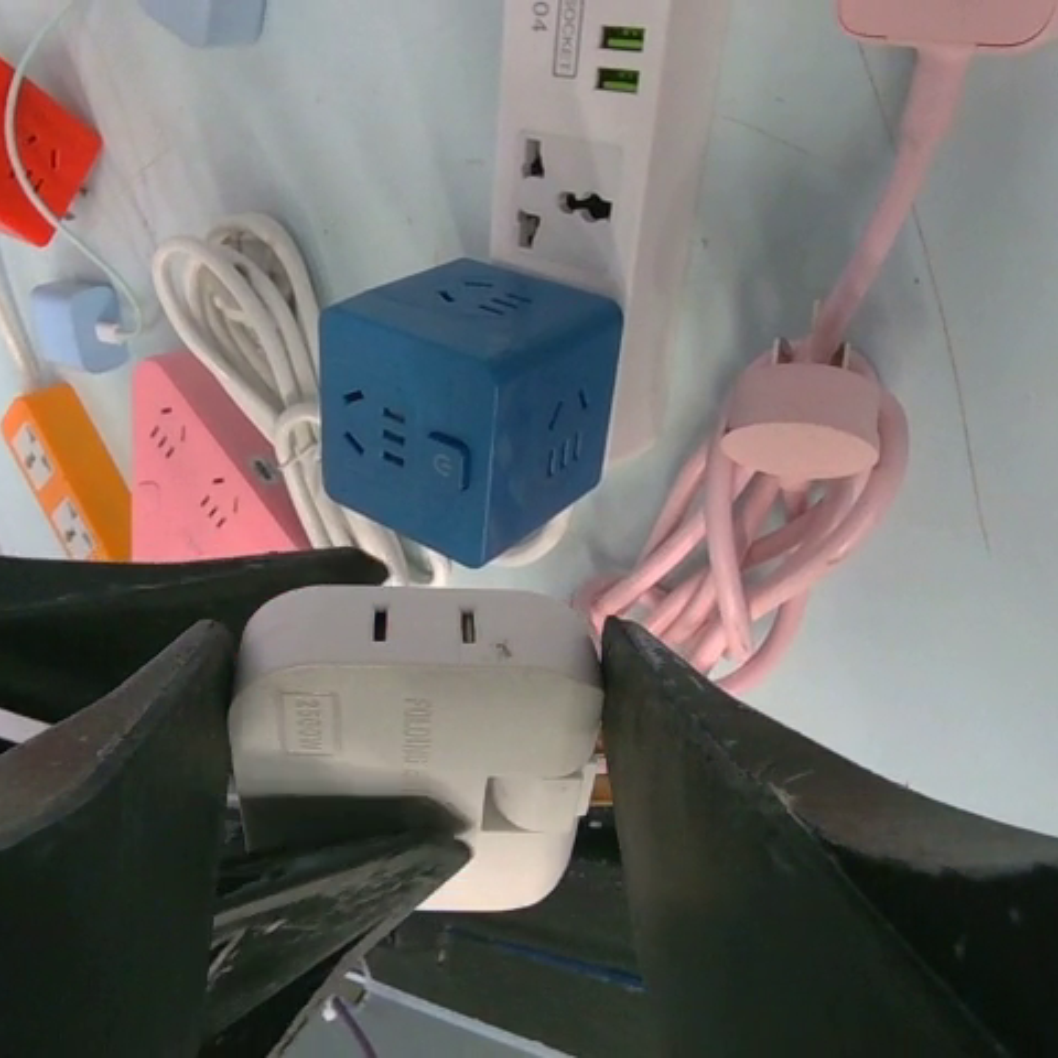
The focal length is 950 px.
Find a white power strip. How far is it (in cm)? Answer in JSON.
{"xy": [609, 60], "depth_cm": 23.6}
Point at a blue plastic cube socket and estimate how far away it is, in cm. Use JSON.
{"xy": [474, 351], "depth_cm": 22.2}
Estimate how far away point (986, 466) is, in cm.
24.2
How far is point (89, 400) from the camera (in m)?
0.544
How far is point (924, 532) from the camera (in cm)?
25.8
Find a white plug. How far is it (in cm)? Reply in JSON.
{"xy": [415, 688], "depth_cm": 13.4}
